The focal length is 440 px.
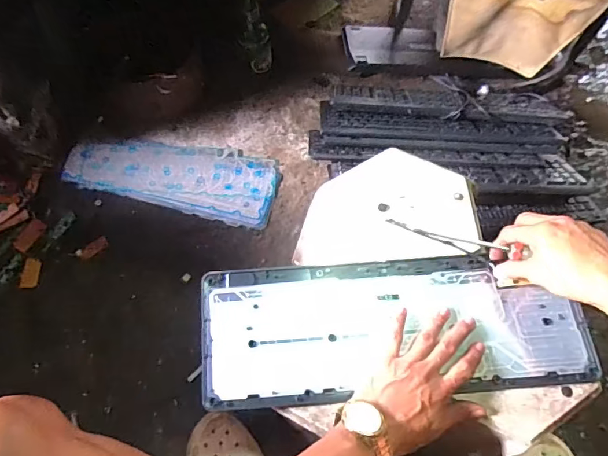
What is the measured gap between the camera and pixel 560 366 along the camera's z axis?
1.671 ft

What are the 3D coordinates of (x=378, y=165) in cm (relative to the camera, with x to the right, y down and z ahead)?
(10.3, -8.7, 61.9)

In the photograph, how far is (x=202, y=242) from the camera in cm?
81.2

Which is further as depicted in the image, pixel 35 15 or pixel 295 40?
pixel 295 40

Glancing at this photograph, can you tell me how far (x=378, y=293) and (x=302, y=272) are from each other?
96mm

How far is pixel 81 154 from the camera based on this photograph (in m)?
0.867

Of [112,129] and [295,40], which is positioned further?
[295,40]

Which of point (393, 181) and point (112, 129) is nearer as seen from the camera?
point (393, 181)

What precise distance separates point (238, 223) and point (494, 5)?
618 mm

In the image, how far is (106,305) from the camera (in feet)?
2.484

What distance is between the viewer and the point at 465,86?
0.950 metres

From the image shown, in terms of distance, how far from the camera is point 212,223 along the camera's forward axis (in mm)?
828

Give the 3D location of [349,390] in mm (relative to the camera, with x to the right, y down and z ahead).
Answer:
(50, 181, 496)

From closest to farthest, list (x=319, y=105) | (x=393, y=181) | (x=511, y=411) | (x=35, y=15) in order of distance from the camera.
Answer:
(x=511, y=411), (x=393, y=181), (x=35, y=15), (x=319, y=105)

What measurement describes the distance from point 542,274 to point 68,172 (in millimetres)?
818

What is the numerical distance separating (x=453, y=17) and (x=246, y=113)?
1.457 feet

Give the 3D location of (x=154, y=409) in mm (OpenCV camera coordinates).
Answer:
(-244, 294, 703)

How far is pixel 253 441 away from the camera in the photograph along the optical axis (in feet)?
2.157

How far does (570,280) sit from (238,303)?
1.144 feet

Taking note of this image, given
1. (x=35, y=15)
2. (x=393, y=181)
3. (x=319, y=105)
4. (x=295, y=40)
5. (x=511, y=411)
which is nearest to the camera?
(x=511, y=411)

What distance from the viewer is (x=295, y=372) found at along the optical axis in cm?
50.6

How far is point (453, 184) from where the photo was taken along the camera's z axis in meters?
0.611

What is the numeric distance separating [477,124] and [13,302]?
0.906m
